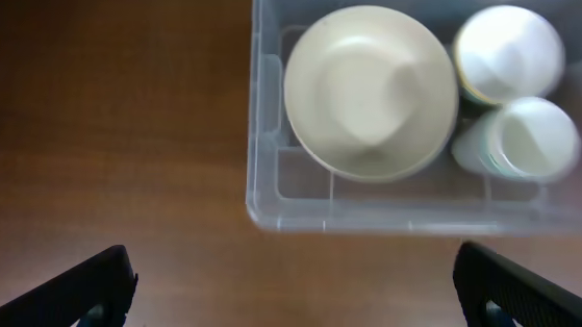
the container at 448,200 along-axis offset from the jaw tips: 29.8 cm
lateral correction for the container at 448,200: Right
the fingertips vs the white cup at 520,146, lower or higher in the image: Lower
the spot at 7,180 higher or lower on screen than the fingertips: Higher
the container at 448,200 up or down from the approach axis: Down
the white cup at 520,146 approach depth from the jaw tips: 22.8 cm
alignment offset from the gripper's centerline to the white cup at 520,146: Right: 22.1 cm, down: 7.8 cm
